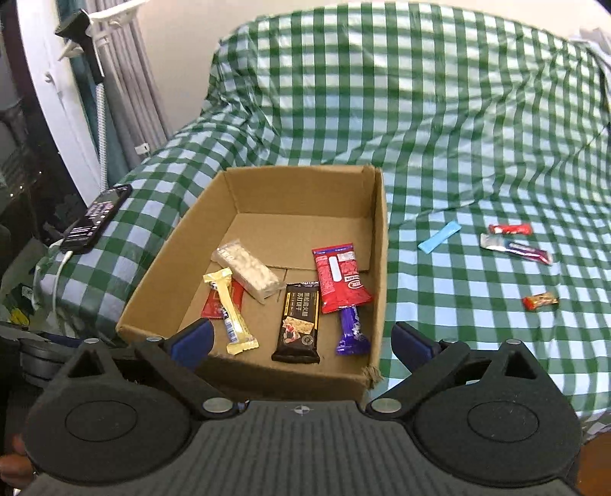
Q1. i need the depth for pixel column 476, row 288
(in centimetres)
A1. about 38.8 centimetres

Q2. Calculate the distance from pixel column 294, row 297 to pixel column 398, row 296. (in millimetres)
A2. about 156 millimetres

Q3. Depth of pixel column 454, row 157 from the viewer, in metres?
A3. about 0.566 metres

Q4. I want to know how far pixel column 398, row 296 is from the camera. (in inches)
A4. about 15.9 inches

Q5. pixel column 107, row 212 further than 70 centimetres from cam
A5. nope

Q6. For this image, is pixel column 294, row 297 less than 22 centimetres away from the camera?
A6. nope

